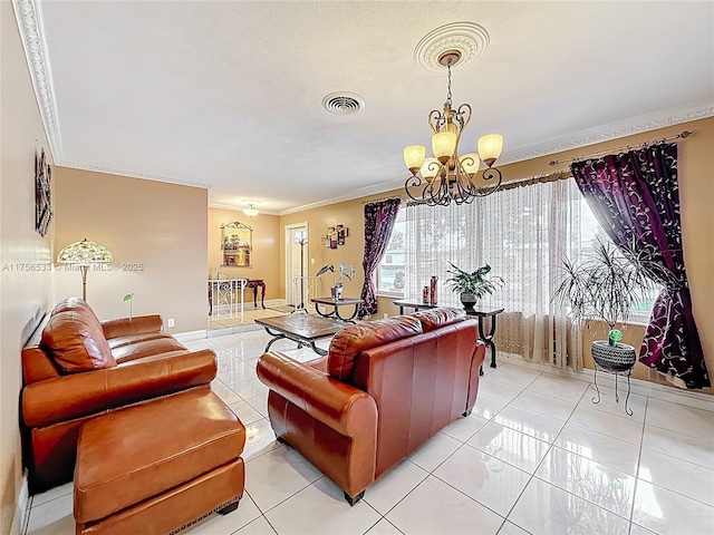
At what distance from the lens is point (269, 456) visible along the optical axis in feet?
6.57

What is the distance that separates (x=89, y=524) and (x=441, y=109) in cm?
328

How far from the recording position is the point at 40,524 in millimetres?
1467

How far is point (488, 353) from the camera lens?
157 inches

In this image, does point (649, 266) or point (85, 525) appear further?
point (649, 266)

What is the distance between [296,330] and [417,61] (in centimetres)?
263

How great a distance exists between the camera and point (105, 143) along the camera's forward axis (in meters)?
3.30

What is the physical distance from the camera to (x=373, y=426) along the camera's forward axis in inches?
61.2

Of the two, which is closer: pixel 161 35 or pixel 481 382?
pixel 161 35

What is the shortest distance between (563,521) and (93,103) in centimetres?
425

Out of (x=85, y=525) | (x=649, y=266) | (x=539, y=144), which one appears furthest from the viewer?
(x=539, y=144)

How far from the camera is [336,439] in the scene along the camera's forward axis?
62.2 inches

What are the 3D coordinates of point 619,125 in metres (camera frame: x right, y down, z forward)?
(2.53, -1.37, 2.91)

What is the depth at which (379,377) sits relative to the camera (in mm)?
1583

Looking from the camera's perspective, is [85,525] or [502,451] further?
[502,451]

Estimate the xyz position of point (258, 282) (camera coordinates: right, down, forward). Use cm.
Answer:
(-235, 36, 720)

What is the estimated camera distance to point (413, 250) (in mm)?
4805

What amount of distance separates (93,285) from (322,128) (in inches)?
150

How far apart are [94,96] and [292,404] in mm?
2811

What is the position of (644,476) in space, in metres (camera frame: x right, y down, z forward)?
(1.71, 1.25, 1.80)

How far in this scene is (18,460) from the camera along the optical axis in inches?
57.2

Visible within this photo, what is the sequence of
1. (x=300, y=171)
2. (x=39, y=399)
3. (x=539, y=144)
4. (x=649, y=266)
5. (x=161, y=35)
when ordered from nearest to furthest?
(x=39, y=399) → (x=161, y=35) → (x=649, y=266) → (x=539, y=144) → (x=300, y=171)

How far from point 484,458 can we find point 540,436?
0.57 meters
